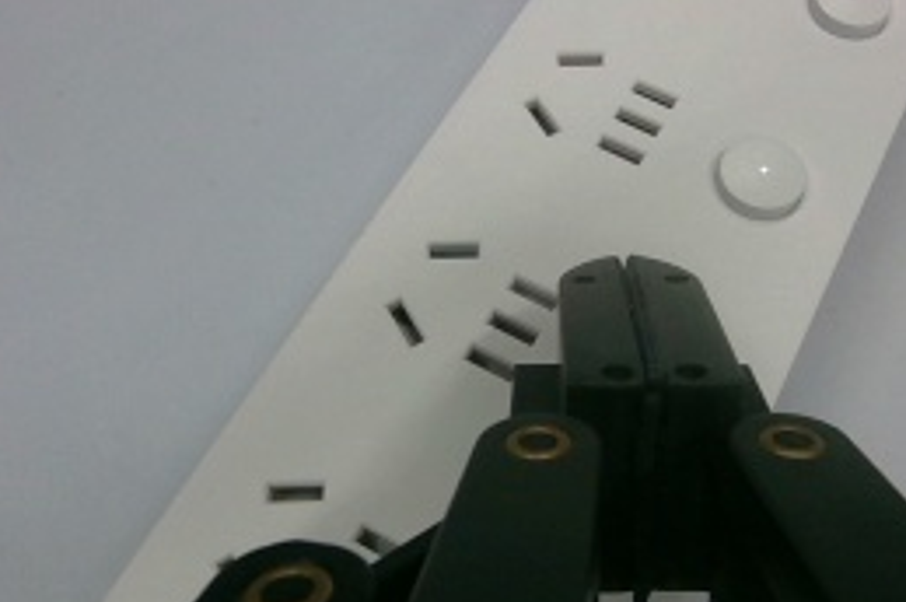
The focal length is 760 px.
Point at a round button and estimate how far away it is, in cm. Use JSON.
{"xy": [851, 1], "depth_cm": 14.1}
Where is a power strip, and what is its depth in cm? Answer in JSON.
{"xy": [669, 124], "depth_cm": 13.3}
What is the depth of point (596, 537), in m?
0.068
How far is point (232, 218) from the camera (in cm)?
15.6
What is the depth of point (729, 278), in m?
0.122
